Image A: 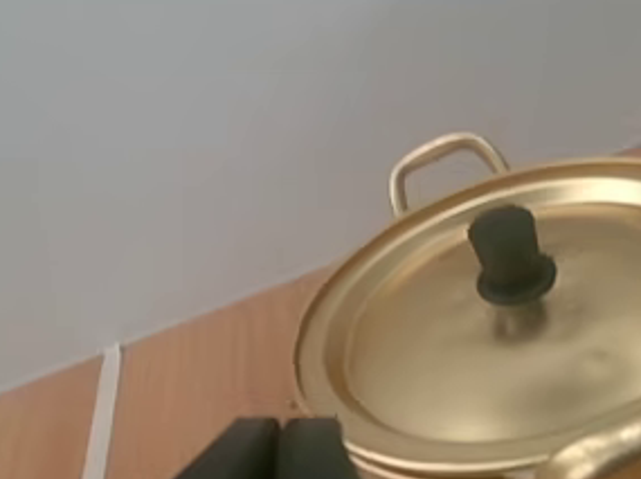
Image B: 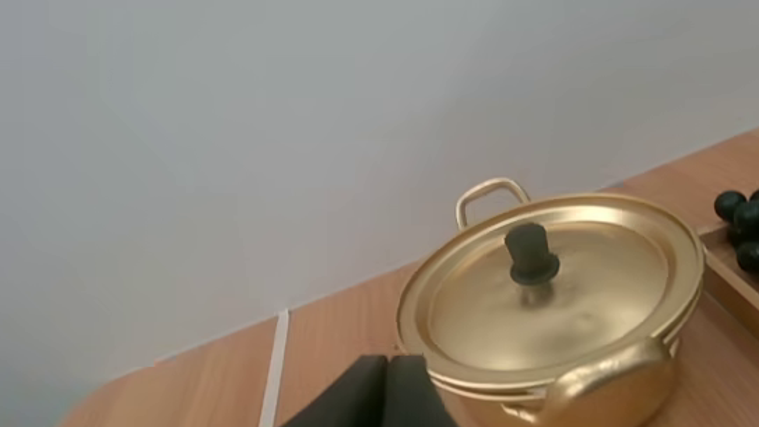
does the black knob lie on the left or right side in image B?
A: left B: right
B

